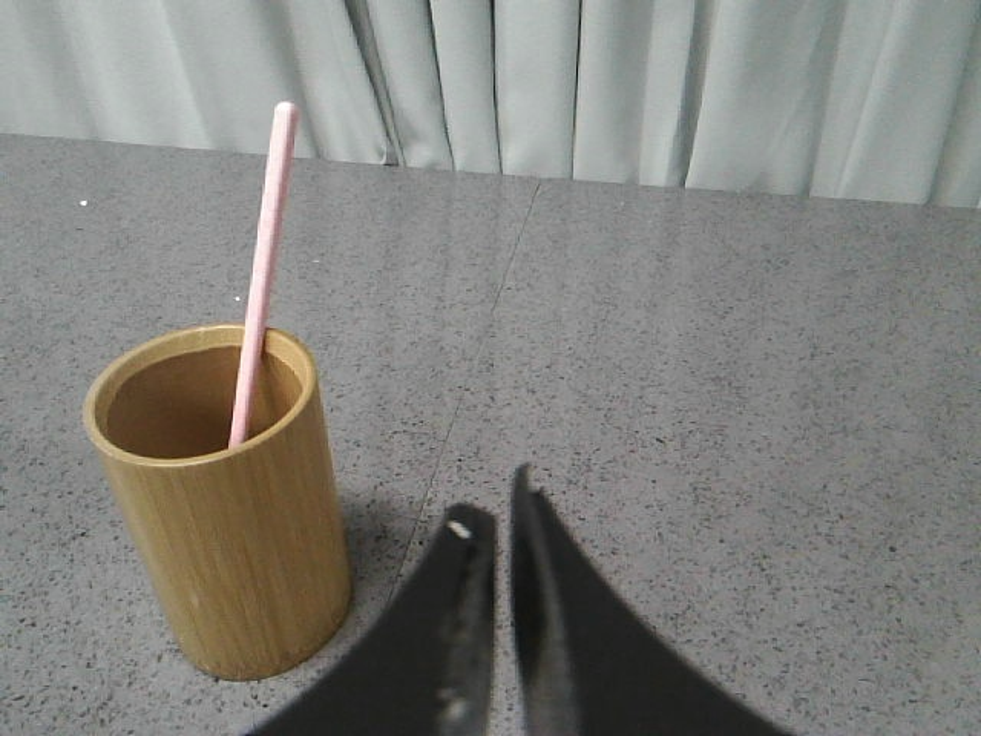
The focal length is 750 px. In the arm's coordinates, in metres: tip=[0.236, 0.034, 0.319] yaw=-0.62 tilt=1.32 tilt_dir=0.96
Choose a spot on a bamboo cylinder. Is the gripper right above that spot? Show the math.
Bamboo cylinder: pixel (236, 529)
Where the gripper would land: (504, 557)
Gap right in the image ≈ -0.097 m
Gap up in the image ≈ 0.109 m
Image right, in the arm's axes = (cos(yaw), sin(yaw)) = (cos(-0.62), sin(-0.62)) = (0.814, -0.581)
Image up, in the arm's axes = (-sin(yaw), cos(yaw)) = (0.581, 0.814)
Move = gap right * image right + gap up * image up = -0.097 * (0.814, -0.581) + 0.109 * (0.581, 0.814) = (-0.016, 0.145) m
New position = tip + move = (0.236, 0.034) + (-0.016, 0.145) = (0.220, 0.179) m
Length of the move = sqrt((-0.016)^2 + 0.145^2) = 0.146 m
Lined up (within 0.02 m)? 0.146 >= 0.02, so no
